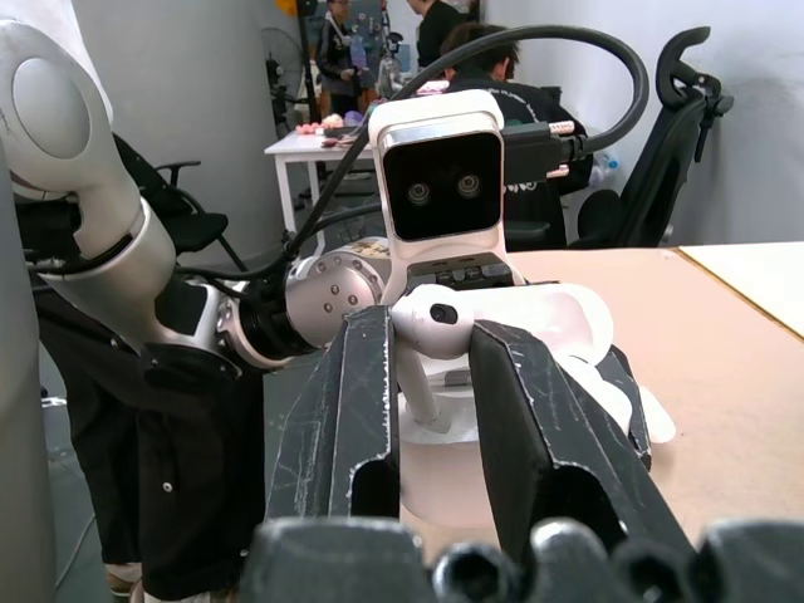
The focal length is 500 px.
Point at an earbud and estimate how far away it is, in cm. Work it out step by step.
Pixel: (434, 319)
Edge pixels: (432, 285), (432, 357)
Apparent span = 357 - 285 = 72 px
Actual span ≈ 1.5 cm
Distance = focal length * actual span / apparent span = 500 * 1.5 / 72 = 10.4 cm
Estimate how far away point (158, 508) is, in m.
0.678
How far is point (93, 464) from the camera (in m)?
0.847
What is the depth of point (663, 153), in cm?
101.8
